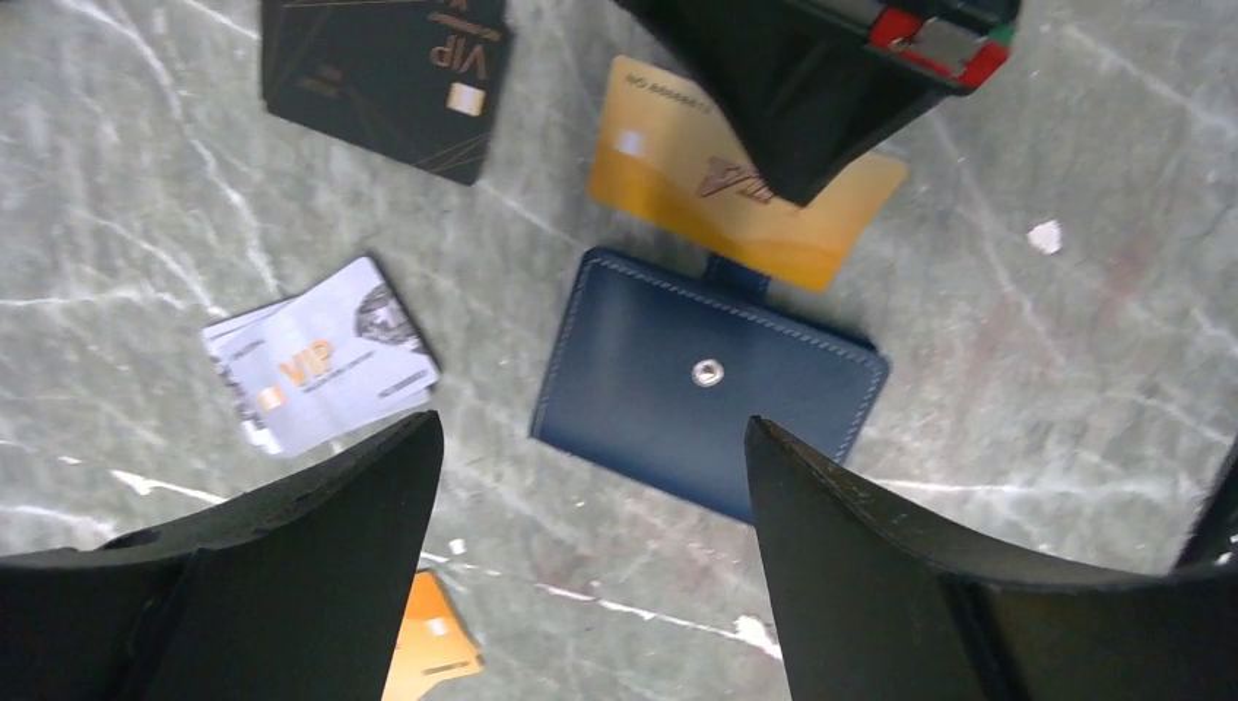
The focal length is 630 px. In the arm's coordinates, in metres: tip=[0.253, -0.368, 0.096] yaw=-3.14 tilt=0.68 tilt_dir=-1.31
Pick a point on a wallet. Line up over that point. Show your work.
Wallet: pixel (676, 358)
Spot straight below the gripper: (640, 361)
Error right in the picture ≈ 0.012 m
Error up in the picture ≈ 0.002 m
Picture right, in the arm's axes = (cos(yaw), sin(yaw)) = (cos(-3.14), sin(-3.14)) = (-1.000, -0.002)
Picture up, in the arm's axes = (-sin(yaw), cos(yaw)) = (0.002, -1.000)
Move = error right × picture right + error up × picture up = 0.012 × (-1.000, -0.002) + 0.002 × (0.002, -1.000) = (-0.012, -0.002) m
New position = tip + move = (0.253, -0.368) + (-0.012, -0.002) = (0.241, -0.370) m
Distance to move = √((-0.012)² + (-0.002)²) = 0.012 m
Lined up to begin with (within 0.02 m)? 0.012 < 0.02, so yes
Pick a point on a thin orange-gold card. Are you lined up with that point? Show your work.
Thin orange-gold card: pixel (676, 175)
Spot straight below the gripper: (640, 361)
Error right in the picture ≈ 0.010 m
Error up in the picture ≈ 0.061 m
Picture right, in the arm's axes = (cos(yaw), sin(yaw)) = (cos(-3.14), sin(-3.14)) = (-1.000, -0.002)
Picture up, in the arm's axes = (-sin(yaw), cos(yaw)) = (0.002, -1.000)
Move = error right × picture right + error up × picture up = 0.010 × (-1.000, -0.002) + 0.061 × (0.002, -1.000) = (-0.010, -0.061) m
New position = tip + move = (0.253, -0.368) + (-0.010, -0.061) = (0.243, -0.429) m
Distance to move = √((-0.010)² + (-0.061)²) = 0.062 m
Lined up (within 0.02 m)? 0.062 ≥ 0.02, so no
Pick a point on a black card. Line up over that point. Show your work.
Black card: pixel (384, 72)
Spot straight below the gripper: (640, 361)
Error right in the picture ≈ -0.094 m
Error up in the picture ≈ 0.095 m
Picture right, in the arm's axes = (cos(yaw), sin(yaw)) = (cos(-3.14), sin(-3.14)) = (-1.000, -0.002)
Picture up, in the arm's axes = (-sin(yaw), cos(yaw)) = (0.002, -1.000)
Move = error right × picture right + error up × picture up = -0.094 × (-1.000, -0.002) + 0.095 × (0.002, -1.000) = (0.094, -0.095) m
New position = tip + move = (0.253, -0.368) + (0.094, -0.095) = (0.347, -0.463) m
Distance to move = √(0.094² + (-0.095)²) = 0.134 m
Lined up to begin with (within 0.02 m)? 0.134 ≥ 0.02, so no
